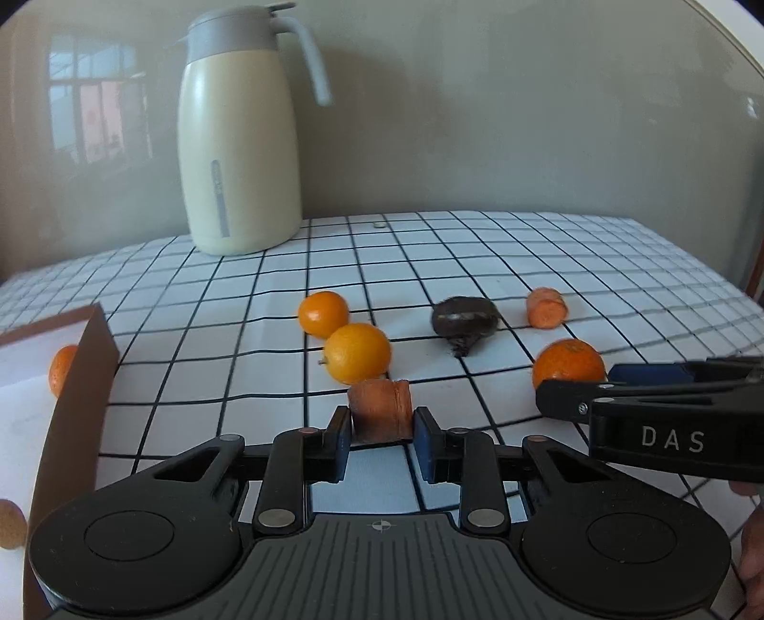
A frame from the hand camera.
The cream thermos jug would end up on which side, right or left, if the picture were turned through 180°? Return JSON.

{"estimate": "right"}

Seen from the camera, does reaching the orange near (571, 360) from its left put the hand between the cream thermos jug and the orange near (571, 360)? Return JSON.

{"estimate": "yes"}

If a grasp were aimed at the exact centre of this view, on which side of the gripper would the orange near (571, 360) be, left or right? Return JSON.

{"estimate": "right"}

